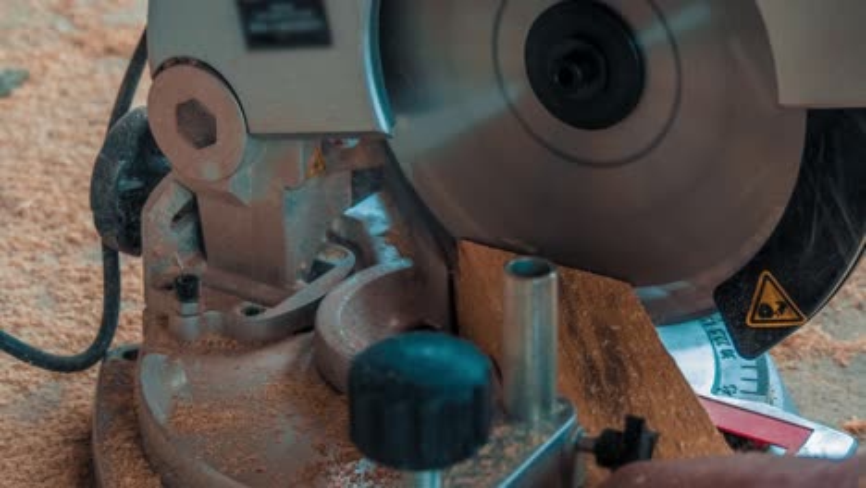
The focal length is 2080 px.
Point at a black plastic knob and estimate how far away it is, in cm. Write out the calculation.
Position in the image: (420, 402)
Edge pixels: (350, 420), (491, 383)
Size in pixels = √((491 − 350)² + (420 − 383)²) = 146 px
Actual size ≈ 5.7 cm
Distance = focal length × actual size / size in pixels = 2080 × 5.7 / 146 = 81.2 cm
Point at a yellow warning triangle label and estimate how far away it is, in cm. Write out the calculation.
Position in the image: (772, 305)
Edge pixels: (755, 289), (792, 326)
Size in pixels = √((792 − 755)² + (326 − 289)²) = 52 px
Actual size ≈ 2.5 cm
Distance = focal length × actual size / size in pixels = 2080 × 2.5 / 52 = 100.0 cm
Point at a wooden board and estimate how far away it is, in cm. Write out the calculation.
Position in the image: (596, 353)
Edge pixels: (459, 257), (729, 450)
Size in pixels = √((729 − 459)² + (450 − 257)²) = 332 px
Actual size ≈ 16.1 cm
Distance = focal length × actual size / size in pixels = 2080 × 16.1 / 332 = 100.9 cm
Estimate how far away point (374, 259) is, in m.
1.12
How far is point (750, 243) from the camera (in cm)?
99.2
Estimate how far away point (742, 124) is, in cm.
96.4
